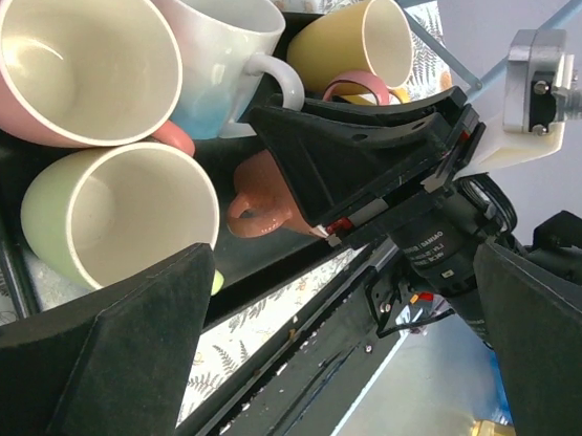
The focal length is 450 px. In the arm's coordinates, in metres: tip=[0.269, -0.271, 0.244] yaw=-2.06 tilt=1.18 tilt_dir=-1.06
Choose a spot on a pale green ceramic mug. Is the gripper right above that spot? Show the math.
Pale green ceramic mug: pixel (121, 202)
Spot straight below the gripper: (70, 220)
Offset right in the image ≈ 0.023 m
Offset up in the image ≈ 0.011 m
Image right, in the arm's axes = (cos(yaw), sin(yaw)) = (cos(-2.06), sin(-2.06)) = (-0.470, -0.883)
Image up, in the arm's axes = (-sin(yaw), cos(yaw)) = (0.883, -0.470)
Move = offset right × image right + offset up × image up = 0.023 × (-0.470, -0.883) + 0.011 × (0.883, -0.470) = (-0.001, -0.025) m
Goal = tip + move = (0.269, -0.271) + (-0.001, -0.025) = (0.268, -0.296) m
Distance to move = √((-0.001)² + (-0.025)²) = 0.025 m
Lined up (within 0.02 m)? 0.025 ≥ 0.02, so no
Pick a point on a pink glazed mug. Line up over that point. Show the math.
Pink glazed mug: pixel (71, 59)
Spot straight below the gripper: (70, 220)
Offset right in the image ≈ -0.003 m
Offset up in the image ≈ 0.101 m
Image right, in the arm's axes = (cos(yaw), sin(yaw)) = (cos(-2.06), sin(-2.06)) = (-0.470, -0.883)
Image up, in the arm's axes = (-sin(yaw), cos(yaw)) = (0.883, -0.470)
Move = offset right × image right + offset up × image up = -0.003 × (-0.470, -0.883) + 0.101 × (0.883, -0.470) = (0.091, -0.045) m
Goal = tip + move = (0.269, -0.271) + (0.091, -0.045) = (0.360, -0.316) m
Distance to move = √(0.091² + (-0.045)²) = 0.102 m
Lined up already (within 0.02 m)? 0.102 ≥ 0.02, so no
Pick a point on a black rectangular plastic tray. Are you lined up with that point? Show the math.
Black rectangular plastic tray: pixel (6, 160)
Spot straight below the gripper: (70, 220)
Offset right in the image ≈ -0.033 m
Offset up in the image ≈ 0.036 m
Image right, in the arm's axes = (cos(yaw), sin(yaw)) = (cos(-2.06), sin(-2.06)) = (-0.470, -0.883)
Image up, in the arm's axes = (-sin(yaw), cos(yaw)) = (0.883, -0.470)
Move = offset right × image right + offset up × image up = -0.033 × (-0.470, -0.883) + 0.036 × (0.883, -0.470) = (0.047, 0.012) m
Goal = tip + move = (0.269, -0.271) + (0.047, 0.012) = (0.316, -0.259) m
Distance to move = √(0.047² + 0.012²) = 0.049 m
Lined up (within 0.02 m)? 0.049 ≥ 0.02, so no
